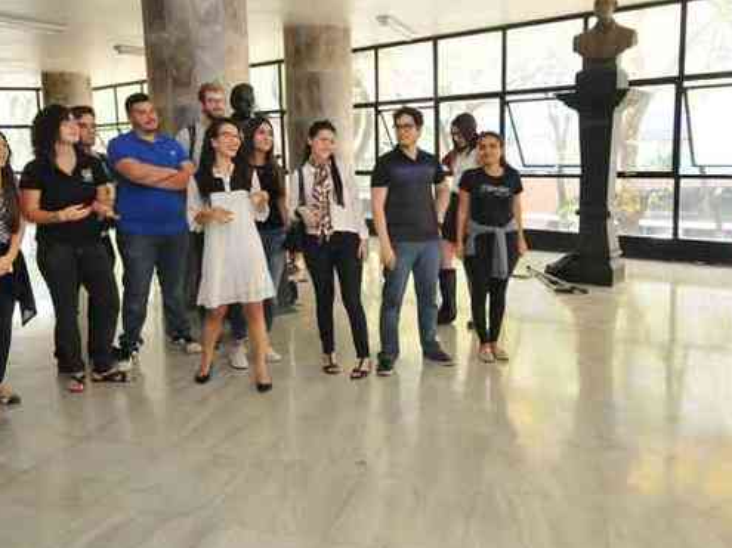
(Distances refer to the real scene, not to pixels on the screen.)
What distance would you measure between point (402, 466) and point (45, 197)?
89.6 inches

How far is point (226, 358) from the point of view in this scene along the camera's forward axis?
429 cm

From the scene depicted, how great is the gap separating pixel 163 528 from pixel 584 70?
18.7ft

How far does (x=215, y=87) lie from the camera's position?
13.6 ft

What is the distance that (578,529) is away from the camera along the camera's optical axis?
91.7 inches

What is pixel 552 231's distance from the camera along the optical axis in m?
9.06

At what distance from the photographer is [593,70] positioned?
6.38 meters

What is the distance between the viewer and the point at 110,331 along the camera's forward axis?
391 cm

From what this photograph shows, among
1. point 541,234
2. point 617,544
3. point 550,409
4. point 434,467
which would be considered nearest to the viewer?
point 617,544

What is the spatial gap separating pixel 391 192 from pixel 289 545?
2.08 meters

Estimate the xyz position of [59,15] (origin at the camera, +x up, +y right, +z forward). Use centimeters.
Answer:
(300, -355, 778)

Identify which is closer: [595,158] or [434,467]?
[434,467]

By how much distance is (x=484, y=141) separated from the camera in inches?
157

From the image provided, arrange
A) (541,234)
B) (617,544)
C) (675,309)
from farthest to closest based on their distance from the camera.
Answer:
(541,234) > (675,309) > (617,544)

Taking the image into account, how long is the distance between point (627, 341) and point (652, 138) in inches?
177

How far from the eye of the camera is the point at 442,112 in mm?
9853

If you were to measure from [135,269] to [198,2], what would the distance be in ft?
8.54

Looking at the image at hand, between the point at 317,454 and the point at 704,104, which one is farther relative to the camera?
the point at 704,104

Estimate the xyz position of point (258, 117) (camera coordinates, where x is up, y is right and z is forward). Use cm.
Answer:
(96, -66, 416)

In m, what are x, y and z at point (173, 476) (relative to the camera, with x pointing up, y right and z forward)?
(-0.81, -0.77, 2.76)

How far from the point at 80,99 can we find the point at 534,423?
37.1 feet

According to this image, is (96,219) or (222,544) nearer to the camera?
(222,544)

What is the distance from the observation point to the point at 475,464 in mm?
2810
